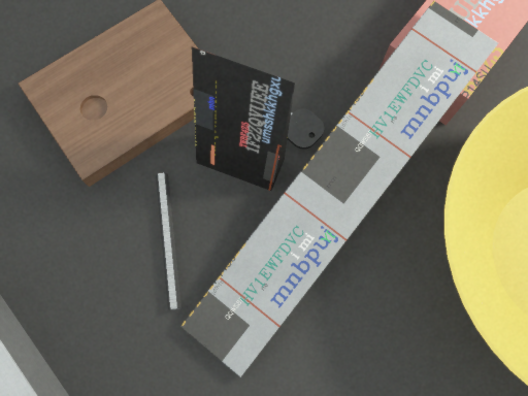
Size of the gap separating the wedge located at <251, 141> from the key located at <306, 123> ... 11 millimeters
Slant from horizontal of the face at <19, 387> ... 0°
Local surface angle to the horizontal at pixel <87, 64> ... 0°
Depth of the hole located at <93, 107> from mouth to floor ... 4 millimeters
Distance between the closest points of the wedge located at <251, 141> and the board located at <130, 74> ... 13 millimeters
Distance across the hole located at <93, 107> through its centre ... 17 millimeters
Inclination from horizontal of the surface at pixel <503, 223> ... 1°
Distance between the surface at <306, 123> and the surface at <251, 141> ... 62 millimeters
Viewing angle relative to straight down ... 15°
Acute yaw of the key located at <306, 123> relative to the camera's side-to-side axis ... 44°
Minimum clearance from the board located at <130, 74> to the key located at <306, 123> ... 23 millimeters
